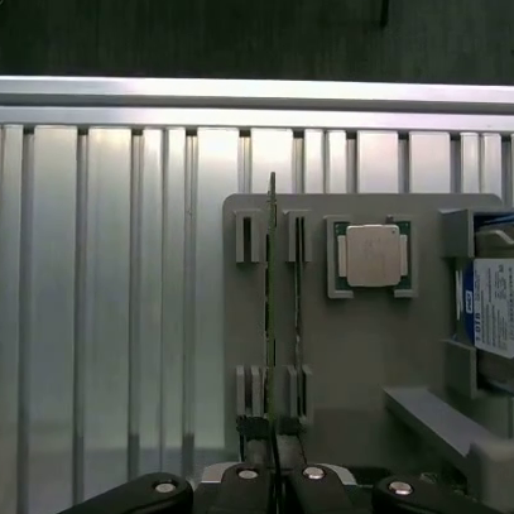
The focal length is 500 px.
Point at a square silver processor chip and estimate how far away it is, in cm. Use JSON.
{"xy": [374, 253], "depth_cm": 34.8}
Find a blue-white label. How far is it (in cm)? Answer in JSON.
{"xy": [512, 294], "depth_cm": 28.8}
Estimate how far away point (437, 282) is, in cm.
36.4
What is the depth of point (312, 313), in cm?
35.8
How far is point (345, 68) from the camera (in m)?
1.248
